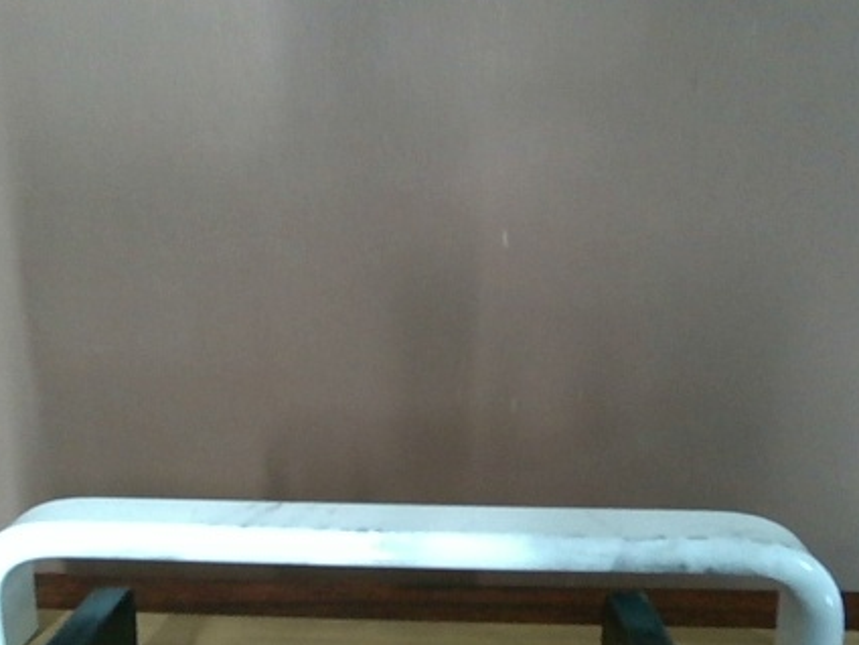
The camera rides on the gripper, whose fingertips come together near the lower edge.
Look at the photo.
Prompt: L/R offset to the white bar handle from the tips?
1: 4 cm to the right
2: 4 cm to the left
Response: 2

